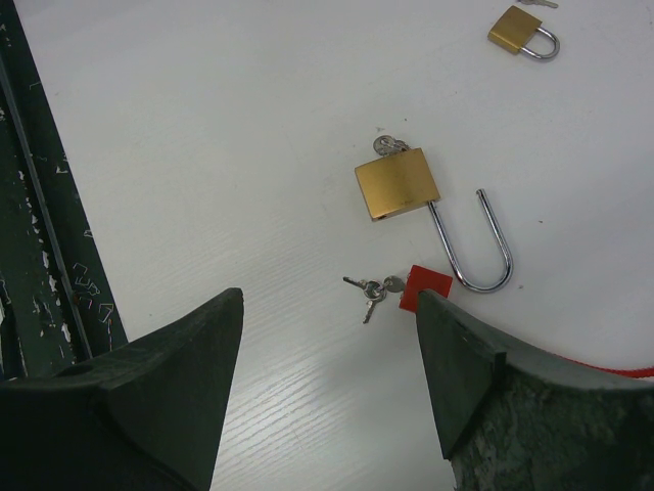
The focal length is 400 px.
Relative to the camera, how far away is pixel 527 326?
292 mm

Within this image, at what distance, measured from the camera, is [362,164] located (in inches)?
13.31

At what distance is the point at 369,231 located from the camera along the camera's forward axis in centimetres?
32.3

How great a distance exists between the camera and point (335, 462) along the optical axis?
11.09 inches

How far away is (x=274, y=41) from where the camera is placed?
38.0 centimetres

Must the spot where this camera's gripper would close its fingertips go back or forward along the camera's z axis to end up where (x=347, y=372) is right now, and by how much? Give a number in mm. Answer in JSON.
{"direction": "forward", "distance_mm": 147}

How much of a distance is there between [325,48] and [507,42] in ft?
0.53

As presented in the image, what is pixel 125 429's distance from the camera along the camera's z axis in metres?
0.07

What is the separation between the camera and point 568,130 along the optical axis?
0.33 m

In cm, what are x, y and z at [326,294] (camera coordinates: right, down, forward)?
(-0.3, 3.4, 31.3)

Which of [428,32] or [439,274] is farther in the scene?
[428,32]

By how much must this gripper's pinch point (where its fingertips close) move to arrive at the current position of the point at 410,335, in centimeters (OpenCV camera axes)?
(6.0, 4.5, 15.0)

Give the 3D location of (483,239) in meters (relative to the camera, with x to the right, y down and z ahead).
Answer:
(0.120, -0.008, 0.312)

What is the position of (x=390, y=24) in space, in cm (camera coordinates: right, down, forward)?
(5.6, -21.2, 37.2)

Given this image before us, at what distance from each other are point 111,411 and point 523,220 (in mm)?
316

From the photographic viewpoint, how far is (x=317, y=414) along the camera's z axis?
291 mm

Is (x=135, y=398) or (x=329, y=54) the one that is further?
(x=329, y=54)

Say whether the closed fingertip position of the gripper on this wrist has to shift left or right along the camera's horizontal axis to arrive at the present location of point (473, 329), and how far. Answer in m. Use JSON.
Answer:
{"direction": "right", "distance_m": 0.037}

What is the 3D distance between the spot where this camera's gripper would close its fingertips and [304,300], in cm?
16.7

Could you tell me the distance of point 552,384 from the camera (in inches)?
2.45

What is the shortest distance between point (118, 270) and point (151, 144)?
11.8 cm

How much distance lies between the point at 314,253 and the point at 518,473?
257mm

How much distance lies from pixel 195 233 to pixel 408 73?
234mm

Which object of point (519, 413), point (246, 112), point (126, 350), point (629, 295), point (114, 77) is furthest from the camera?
point (114, 77)

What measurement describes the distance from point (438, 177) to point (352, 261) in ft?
0.33

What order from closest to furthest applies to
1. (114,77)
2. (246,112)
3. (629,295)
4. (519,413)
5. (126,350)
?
(519,413) → (126,350) → (629,295) → (246,112) → (114,77)
